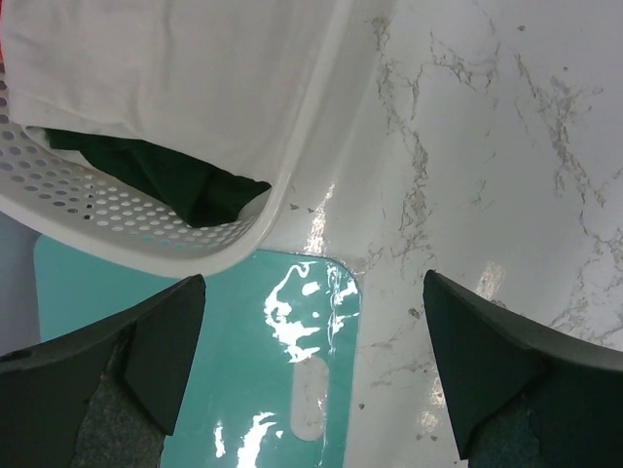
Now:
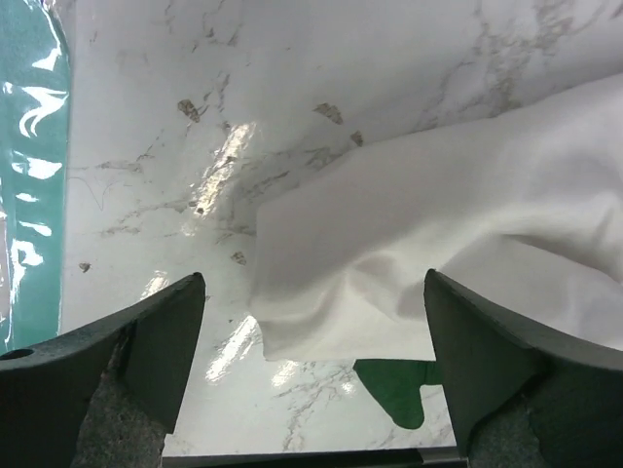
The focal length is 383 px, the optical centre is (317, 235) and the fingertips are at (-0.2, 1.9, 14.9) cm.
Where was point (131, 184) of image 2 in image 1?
[386, 355]
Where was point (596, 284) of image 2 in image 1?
out of view
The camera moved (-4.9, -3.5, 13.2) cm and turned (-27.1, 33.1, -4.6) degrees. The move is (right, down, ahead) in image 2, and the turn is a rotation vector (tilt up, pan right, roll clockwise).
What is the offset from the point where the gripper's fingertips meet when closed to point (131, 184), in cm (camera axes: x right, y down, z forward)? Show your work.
Match in image 1: (386, 355)
Lens distortion: small
With the camera's turn undone = (386, 355) rotated by (27.1, -33.1, 4.6) degrees = (150, 162)
Parallax in y = 162 - 184 = -22 px
Pixels from centre = 162 - 235 = -73 px
Depth = (focal length * move down - pixels from centre * move ahead) / parallax = (383 * (-3.5) - (-73) * 13.2) / (-22) = (-1340.5 - (-963.6)) / (-22) = -376.9 / (-22) = 17.1 cm
Right of the camera = (x - centre x) * depth / focal length = (131 - 317) * 17.1 / 383 = -8.3 cm
Down from the camera = (y - centre y) * depth / focal length = (184 - 235) * 17.1 / 383 = -2.3 cm
Offset = (right, down, depth) - fingertips = (-8.3, -2.3, 17.1) - (-0.2, 1.9, 14.9) = (-8.1, -4.2, 2.2) cm
Would closing now pinch that exact spot? no
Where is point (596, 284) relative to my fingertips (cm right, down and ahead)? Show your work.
Match in image 1: out of view, so can't triangulate
Estimated depth ~ 21.4 cm
Right of the camera ~ 15.8 cm
Down from the camera ~ 2.8 cm
Offset = (right, down, depth) - fingertips = (15.8, 2.8, 21.4) - (-0.2, 1.9, 14.9) = (16.0, 0.9, 6.5) cm
Would closing now pinch that exact spot? no
